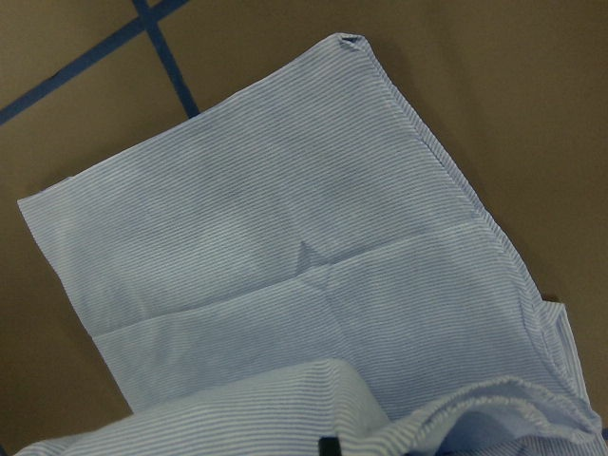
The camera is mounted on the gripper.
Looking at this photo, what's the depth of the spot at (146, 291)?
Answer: 0.363 m
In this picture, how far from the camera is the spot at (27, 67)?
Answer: 0.333 m
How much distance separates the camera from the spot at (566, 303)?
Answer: 0.284 m
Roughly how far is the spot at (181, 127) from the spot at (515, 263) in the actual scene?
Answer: 0.240 m
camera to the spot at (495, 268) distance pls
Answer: 0.281 m
